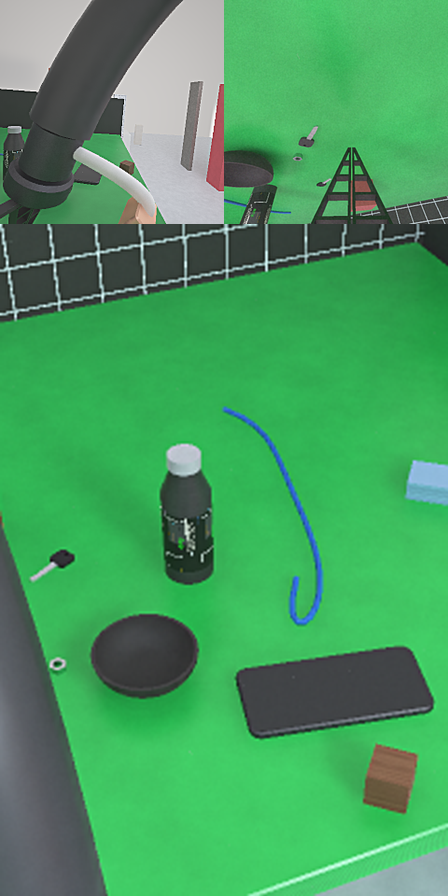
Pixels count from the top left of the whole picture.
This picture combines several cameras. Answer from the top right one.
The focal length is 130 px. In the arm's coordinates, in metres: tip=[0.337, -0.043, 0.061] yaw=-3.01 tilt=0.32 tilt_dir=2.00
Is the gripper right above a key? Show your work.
Key: pixel (308, 139)
Where the gripper would land: (348, 122)
Error right in the picture ≈ -0.057 m
Error up in the picture ≈ -0.026 m
Picture right, in the arm's axes = (cos(yaw), sin(yaw)) = (cos(-3.01), sin(-3.01)) = (-0.991, -0.131)
Picture up, in the arm's axes = (-sin(yaw), cos(yaw)) = (0.131, -0.991)
Move = error right × picture right + error up × picture up = -0.057 × (-0.991, -0.131) + (-0.026) × (0.131, -0.991) = (0.053, 0.033) m
Target = tip + move = (0.337, -0.043) + (0.053, 0.033) = (0.390, -0.010) m
Length of the move = √(0.053² + 0.033²) = 0.062 m
Lined up (within 0.02 m)? 0.062 ≥ 0.02, so no
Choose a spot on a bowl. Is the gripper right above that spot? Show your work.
Bowl: pixel (237, 171)
Where the gripper would land: (348, 122)
Error right in the picture ≈ -0.183 m
Error up in the picture ≈ -0.089 m
Picture right, in the arm's axes = (cos(yaw), sin(yaw)) = (cos(-3.01), sin(-3.01)) = (-0.991, -0.131)
Picture up, in the arm's axes = (-sin(yaw), cos(yaw)) = (0.131, -0.991)
Move = error right × picture right + error up × picture up = -0.183 × (-0.991, -0.131) + (-0.089) × (0.131, -0.991) = (0.170, 0.112) m
Target = tip + move = (0.337, -0.043) + (0.170, 0.112) = (0.507, 0.069) m
Length of the move = √(0.170² + 0.112²) = 0.204 m
Lined up (within 0.02 m)? 0.204 ≥ 0.02, so no
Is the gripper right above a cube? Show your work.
Cube: pixel (362, 203)
Where the gripper would land: (348, 122)
Error right in the picture ≈ 0.023 m
Error up in the picture ≈ -0.219 m
Picture right, in the arm's axes = (cos(yaw), sin(yaw)) = (cos(-3.01), sin(-3.01)) = (-0.991, -0.131)
Picture up, in the arm's axes = (-sin(yaw), cos(yaw)) = (0.131, -0.991)
Move = error right × picture right + error up × picture up = 0.023 × (-0.991, -0.131) + (-0.219) × (0.131, -0.991) = (-0.051, 0.214) m
Target = tip + move = (0.337, -0.043) + (-0.051, 0.214) = (0.286, 0.171) m
Length of the move = √((-0.051)² + 0.214²) = 0.220 m
Lined up (within 0.02 m)? 0.220 ≥ 0.02, so no
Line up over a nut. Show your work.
Nut: pixel (297, 157)
Where the gripper would land: (348, 122)
Error right in the picture ≈ -0.082 m
Error up in the picture ≈ -0.066 m
Picture right, in the arm's axes = (cos(yaw), sin(yaw)) = (cos(-3.01), sin(-3.01)) = (-0.991, -0.131)
Picture up, in the arm's axes = (-sin(yaw), cos(yaw)) = (0.131, -0.991)
Move = error right × picture right + error up × picture up = -0.082 × (-0.991, -0.131) + (-0.066) × (0.131, -0.991) = (0.073, 0.076) m
Target = tip + move = (0.337, -0.043) + (0.073, 0.076) = (0.410, 0.033) m
Length of the move = √(0.073² + 0.076²) = 0.105 m
Lined up already (within 0.02 m)? 0.105 ≥ 0.02, so no
